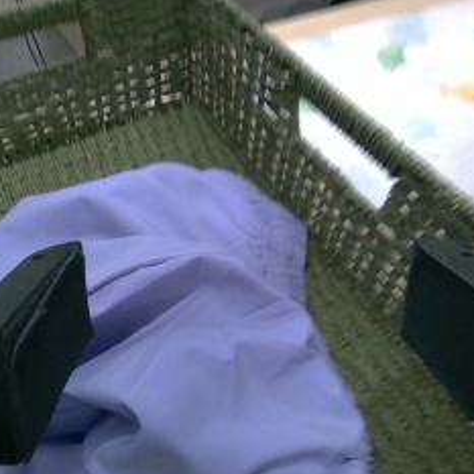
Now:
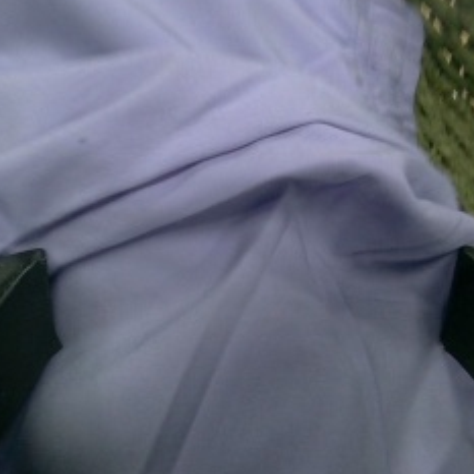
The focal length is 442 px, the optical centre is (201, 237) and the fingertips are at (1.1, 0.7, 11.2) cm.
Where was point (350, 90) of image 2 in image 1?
[252, 259]
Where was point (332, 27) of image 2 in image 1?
[248, 230]
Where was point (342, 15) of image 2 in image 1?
[253, 224]
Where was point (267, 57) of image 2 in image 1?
[202, 241]
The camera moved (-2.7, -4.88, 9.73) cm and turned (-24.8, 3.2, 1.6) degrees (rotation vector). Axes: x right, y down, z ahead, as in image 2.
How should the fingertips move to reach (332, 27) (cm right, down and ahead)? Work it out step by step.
Same point in image 1: (248, 230)
Lens distortion: small
With the camera's turn undone = (248, 230) rotated by (24.8, -3.2, -1.6) degrees = (223, 24)
Disparity in x = 223 - 332 = -109 px
Pixels from centre = 223 - 201 = 22 px
Depth = (focal length * move right - pixels from centre * move ahead) / disparity = (442 * (-2.7) - 22 * 9.73) / (-109) = (-1193.4 - 214.06) / (-109) = -1407.46 / (-109) = 12.9 cm
Right of the camera = (x - centre x) * depth / focal length = (332 - 201) * 12.9 / 442 = 3.8 cm
Down from the camera = (y - centre y) * depth / focal length = (27 - 237) * 12.9 / 442 = -6.1 cm
From the fingertips = (right, down, depth) - fingertips = (3.8, -6.1, 12.9) - (1.1, 0.7, 11.2) = (2.7, -6.8, 1.7) cm
If I closed now, would that point be between the fingertips? no
